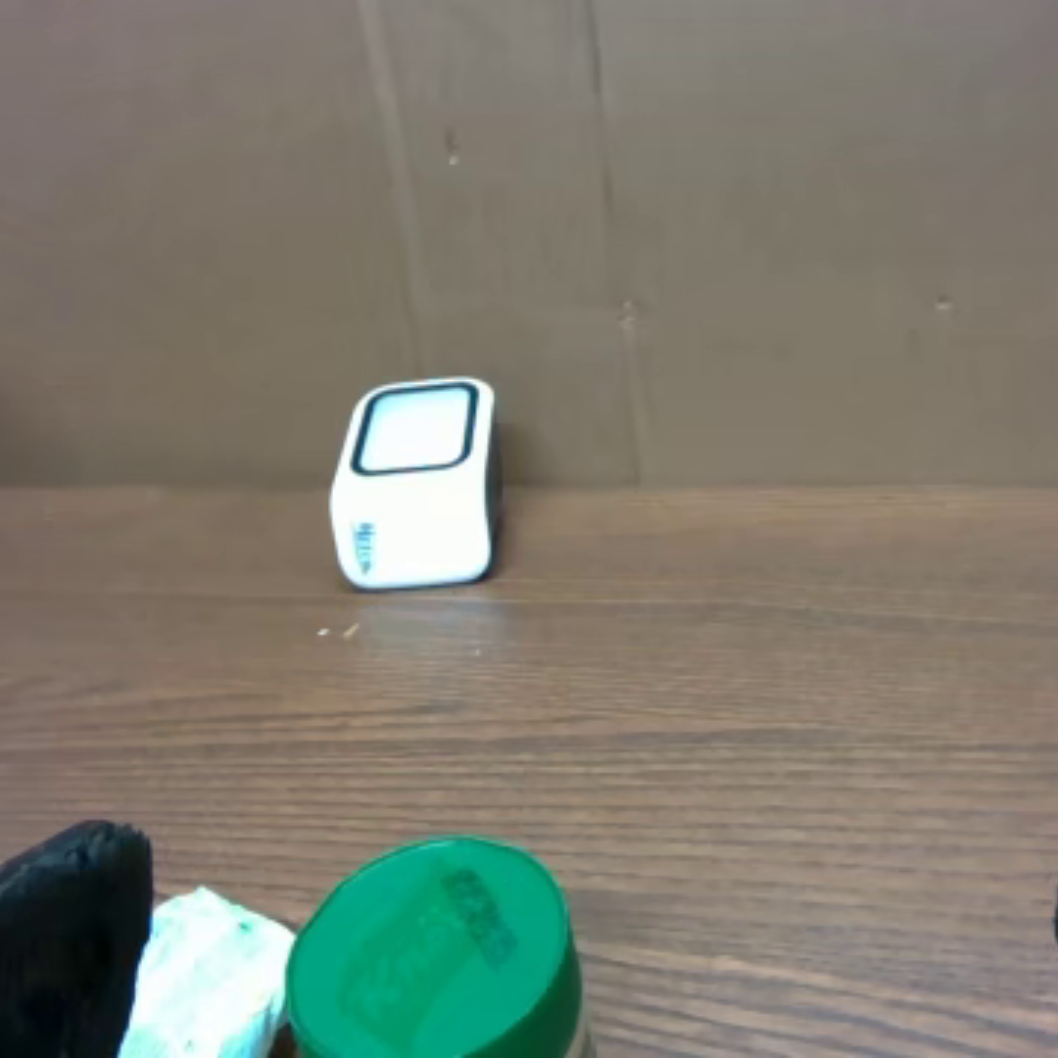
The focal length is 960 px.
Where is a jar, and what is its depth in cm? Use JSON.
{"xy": [430, 974], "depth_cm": 21.1}
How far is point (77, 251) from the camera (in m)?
0.705
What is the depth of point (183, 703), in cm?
47.0
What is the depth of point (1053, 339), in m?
0.550
